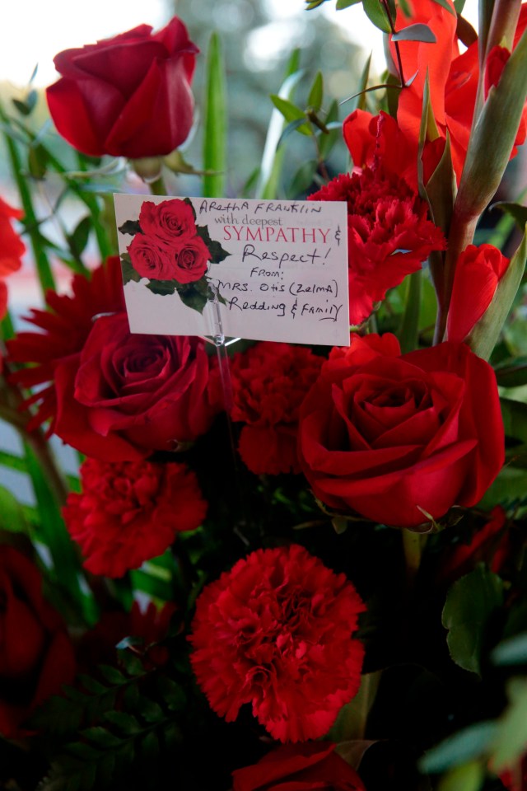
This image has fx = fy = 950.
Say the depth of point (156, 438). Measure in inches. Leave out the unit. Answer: 16
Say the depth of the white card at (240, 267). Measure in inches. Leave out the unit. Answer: 14
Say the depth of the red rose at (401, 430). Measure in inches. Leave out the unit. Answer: 13
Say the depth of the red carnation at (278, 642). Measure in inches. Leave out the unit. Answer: 14
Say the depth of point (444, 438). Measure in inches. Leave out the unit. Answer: 13
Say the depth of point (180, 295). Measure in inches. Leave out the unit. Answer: 15
